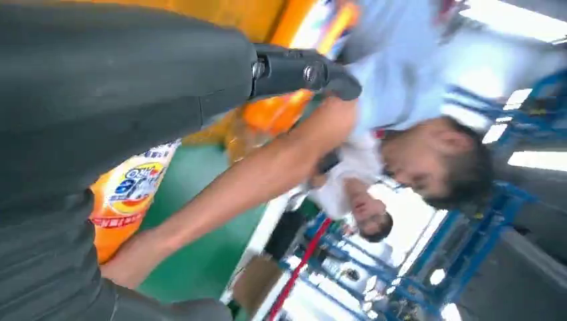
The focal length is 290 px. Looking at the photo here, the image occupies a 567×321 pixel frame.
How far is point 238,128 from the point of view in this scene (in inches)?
20.11

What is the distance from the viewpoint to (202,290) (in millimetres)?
855
